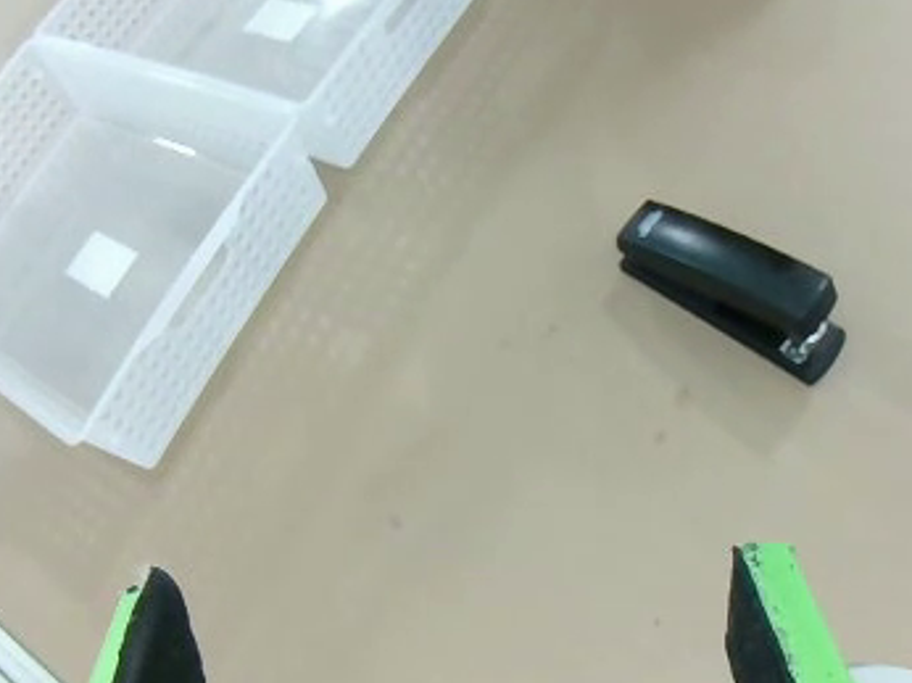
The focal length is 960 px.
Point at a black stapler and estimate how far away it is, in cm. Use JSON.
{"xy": [749, 291], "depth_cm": 42.1}
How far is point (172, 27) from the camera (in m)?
0.665
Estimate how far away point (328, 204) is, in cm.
55.8
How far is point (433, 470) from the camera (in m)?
0.470
